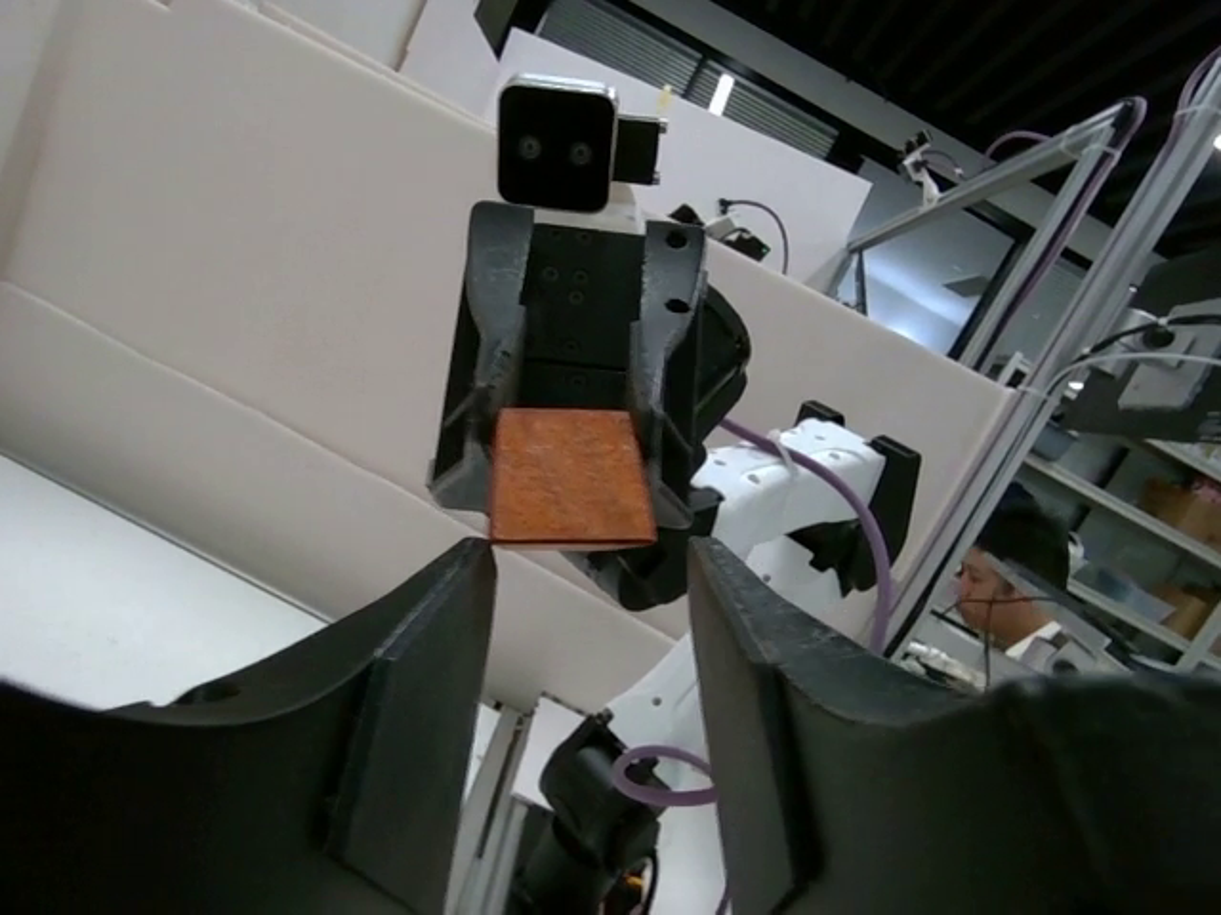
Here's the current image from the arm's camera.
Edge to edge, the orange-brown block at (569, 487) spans 3 cm.
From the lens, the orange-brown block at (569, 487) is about 14 cm away.
